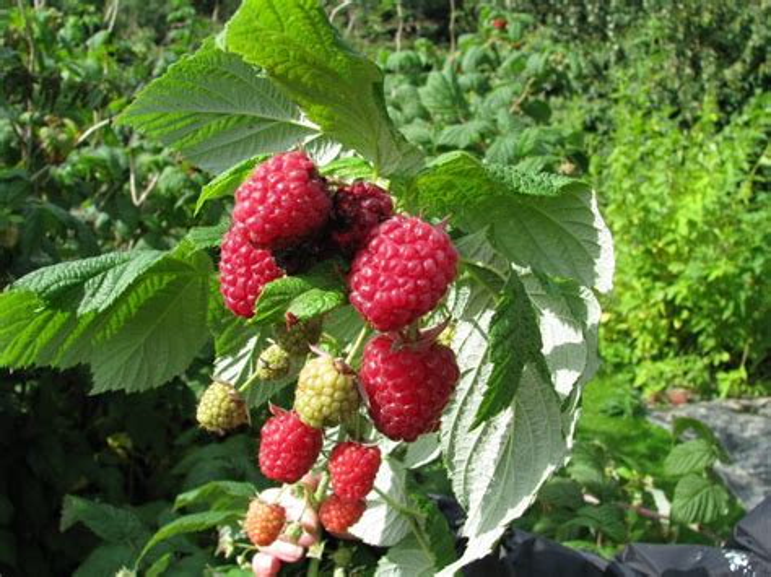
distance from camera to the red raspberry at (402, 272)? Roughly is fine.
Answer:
The camera is 11 inches from the red raspberry at (402, 272).
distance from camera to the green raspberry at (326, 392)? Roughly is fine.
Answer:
The camera is 12 inches from the green raspberry at (326, 392).
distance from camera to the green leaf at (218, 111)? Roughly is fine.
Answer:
The camera is 13 inches from the green leaf at (218, 111).
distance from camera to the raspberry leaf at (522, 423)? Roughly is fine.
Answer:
The camera is 13 inches from the raspberry leaf at (522, 423).
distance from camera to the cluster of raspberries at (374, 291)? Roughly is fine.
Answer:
The camera is 11 inches from the cluster of raspberries at (374, 291).
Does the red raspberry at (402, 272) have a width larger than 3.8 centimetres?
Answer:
No
